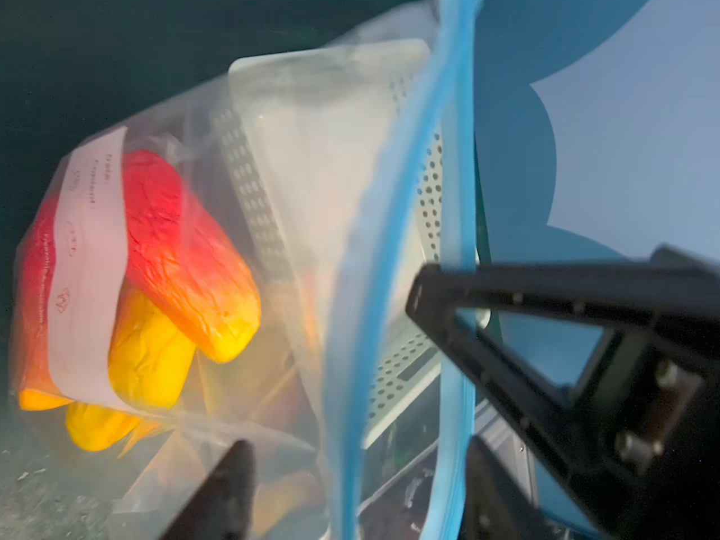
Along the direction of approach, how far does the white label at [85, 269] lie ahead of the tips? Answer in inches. 3.9 inches
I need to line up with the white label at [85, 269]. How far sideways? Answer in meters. Left 0.135 meters
